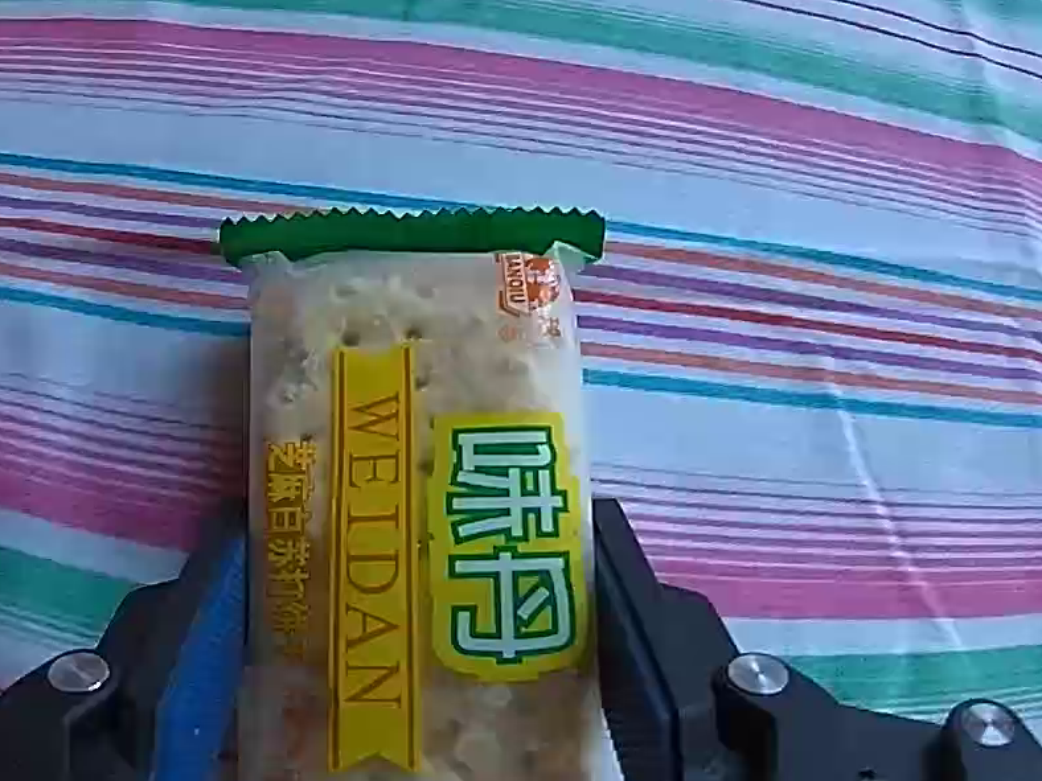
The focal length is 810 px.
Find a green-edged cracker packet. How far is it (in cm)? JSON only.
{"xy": [421, 703], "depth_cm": 9.5}
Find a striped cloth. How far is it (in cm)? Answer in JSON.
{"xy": [1038, 297], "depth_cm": 14.5}
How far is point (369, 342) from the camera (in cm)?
11.8
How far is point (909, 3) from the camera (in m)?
0.179
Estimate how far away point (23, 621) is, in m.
0.120
